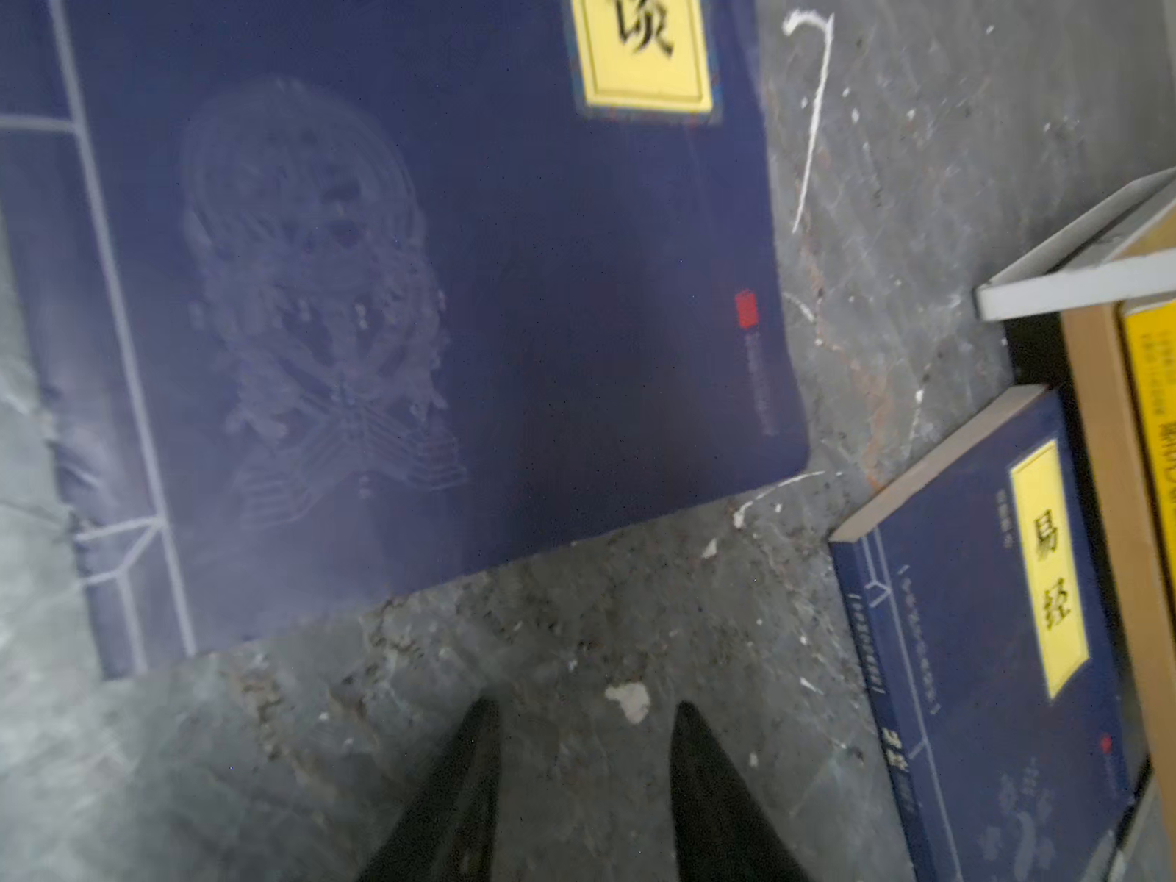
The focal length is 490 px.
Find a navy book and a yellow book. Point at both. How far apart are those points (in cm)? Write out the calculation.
Navy book: pixel (393, 240), depth ≈ 8.1 cm
Yellow book: pixel (1153, 323), depth ≈ 15.8 cm
Gap across the image ≈ 21.3 cm
Depth gap = 15.8 - 8.1 = 7.7 cm
Straight-line distance = √(gap across the image² + depth gap²) = √(21.3² + 7.7²) = 22.6 cm
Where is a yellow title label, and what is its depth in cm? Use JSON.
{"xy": [643, 53], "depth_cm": 10.1}
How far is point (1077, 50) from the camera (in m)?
0.250
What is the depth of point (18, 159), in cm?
6.2
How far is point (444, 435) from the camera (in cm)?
8.3
